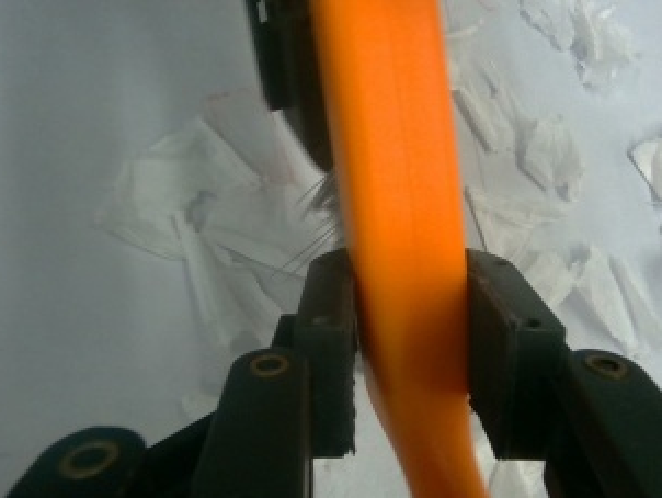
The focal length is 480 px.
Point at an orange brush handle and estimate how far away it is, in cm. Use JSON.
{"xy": [378, 36], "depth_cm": 8.0}
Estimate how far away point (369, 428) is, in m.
0.179
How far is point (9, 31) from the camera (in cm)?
17.7
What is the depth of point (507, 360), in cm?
7.5
